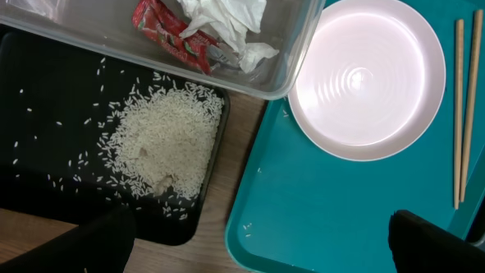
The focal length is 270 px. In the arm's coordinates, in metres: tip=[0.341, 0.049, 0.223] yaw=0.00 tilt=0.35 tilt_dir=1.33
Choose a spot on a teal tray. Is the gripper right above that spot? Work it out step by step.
Teal tray: pixel (317, 201)
Spot straight below the gripper: (247, 132)
Offset right in the picture: about 0.089 m
Offset up in the picture: about -0.090 m
Picture right, in the arm's axes = (cos(yaw), sin(yaw)) = (cos(0.00), sin(0.00)) = (1.000, 0.000)
Picture up, in the arm's axes = (-sin(yaw), cos(yaw)) = (0.000, 1.000)
Move = offset right * picture right + offset up * picture up = 0.089 * (1.000, 0.000) + (-0.090) * (0.000, 1.000) = (0.089, -0.090) m
New position = tip + move = (0.341, 0.049) + (0.089, -0.090) = (0.430, -0.041) m
Length of the move = sqrt(0.089^2 + (-0.090)^2) = 0.127 m
Lined up (within 0.02 m)? 0.127 >= 0.02, so no
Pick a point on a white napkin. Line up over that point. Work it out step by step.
White napkin: pixel (223, 1)
Spot straight below the gripper: (247, 132)
Offset right in the picture: about -0.024 m
Offset up in the picture: about 0.133 m
Picture right, in the arm's axes = (cos(yaw), sin(yaw)) = (cos(0.00), sin(0.00)) = (1.000, 0.000)
Picture up, in the arm's axes = (-sin(yaw), cos(yaw)) = (0.000, 1.000)
Move = offset right * picture right + offset up * picture up = -0.024 * (1.000, 0.000) + 0.133 * (0.000, 1.000) = (-0.024, 0.133) m
New position = tip + move = (0.341, 0.049) + (-0.024, 0.133) = (0.317, 0.182) m
Length of the move = sqrt((-0.024)^2 + 0.133^2) = 0.135 m
Lined up to begin with (within 0.02 m)? 0.135 >= 0.02, so no
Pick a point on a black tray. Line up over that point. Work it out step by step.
Black tray: pixel (48, 67)
Spot straight below the gripper: (247, 132)
Offset right in the picture: about -0.223 m
Offset up in the picture: about 0.073 m
Picture right, in the arm's axes = (cos(yaw), sin(yaw)) = (cos(0.00), sin(0.00)) = (1.000, 0.000)
Picture up, in the arm's axes = (-sin(yaw), cos(yaw)) = (0.000, 1.000)
Move = offset right * picture right + offset up * picture up = -0.223 * (1.000, 0.000) + 0.073 * (0.000, 1.000) = (-0.223, 0.073) m
New position = tip + move = (0.341, 0.049) + (-0.223, 0.073) = (0.118, 0.122) m
Length of the move = sqrt((-0.223)^2 + 0.073^2) = 0.235 m
Lined up to begin with (within 0.02 m)? 0.235 >= 0.02, so no
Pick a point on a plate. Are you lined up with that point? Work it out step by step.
Plate: pixel (365, 95)
Spot straight below the gripper: (247, 132)
Offset right in the picture: about 0.143 m
Offset up in the picture: about 0.045 m
Picture right, in the arm's axes = (cos(yaw), sin(yaw)) = (cos(0.00), sin(0.00)) = (1.000, 0.000)
Picture up, in the arm's axes = (-sin(yaw), cos(yaw)) = (0.000, 1.000)
Move = offset right * picture right + offset up * picture up = 0.143 * (1.000, 0.000) + 0.045 * (0.000, 1.000) = (0.143, 0.045) m
New position = tip + move = (0.341, 0.049) + (0.143, 0.045) = (0.484, 0.094) m
Length of the move = sqrt(0.143^2 + 0.045^2) = 0.150 m
Lined up (within 0.02 m)? 0.150 >= 0.02, so no
